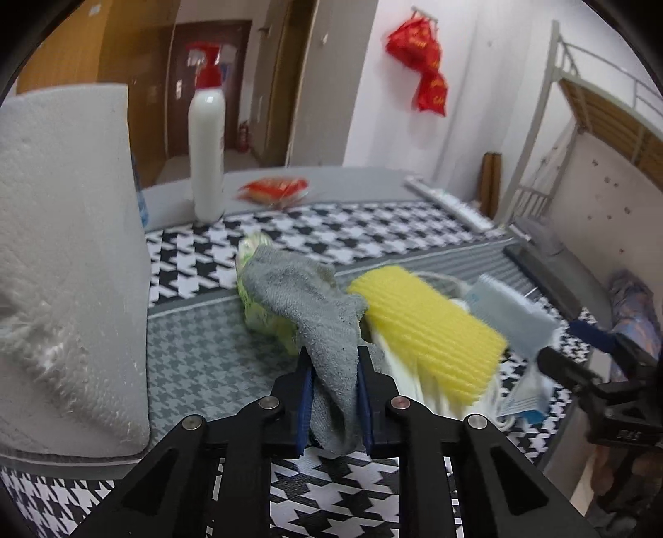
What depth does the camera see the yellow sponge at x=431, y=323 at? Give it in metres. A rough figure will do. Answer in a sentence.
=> It's 0.16 metres away.
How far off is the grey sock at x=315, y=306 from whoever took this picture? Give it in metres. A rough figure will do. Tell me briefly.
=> Close to 0.12 metres.
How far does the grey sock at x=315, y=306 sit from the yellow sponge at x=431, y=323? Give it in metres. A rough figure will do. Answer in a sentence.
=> That's roughly 0.09 metres.
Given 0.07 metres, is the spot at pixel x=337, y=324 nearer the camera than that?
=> No
